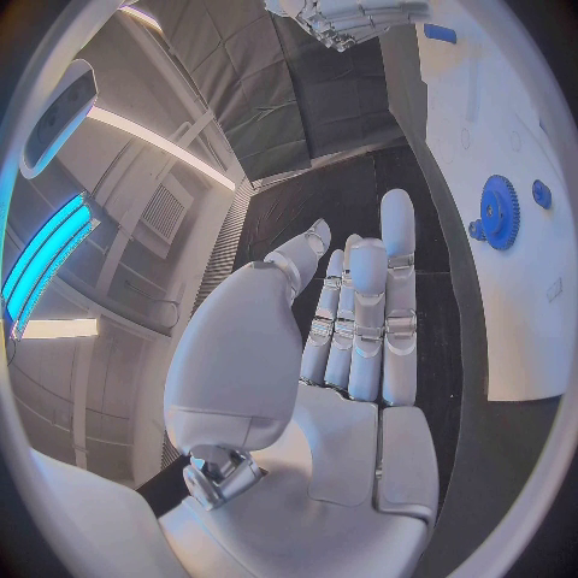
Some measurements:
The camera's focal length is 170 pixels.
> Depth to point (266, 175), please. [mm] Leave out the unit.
1338
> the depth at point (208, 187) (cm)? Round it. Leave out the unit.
205
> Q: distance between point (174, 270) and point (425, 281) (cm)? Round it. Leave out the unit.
218
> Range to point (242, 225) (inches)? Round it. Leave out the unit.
55
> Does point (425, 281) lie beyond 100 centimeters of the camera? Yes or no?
No
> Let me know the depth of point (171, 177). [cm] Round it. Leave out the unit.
150
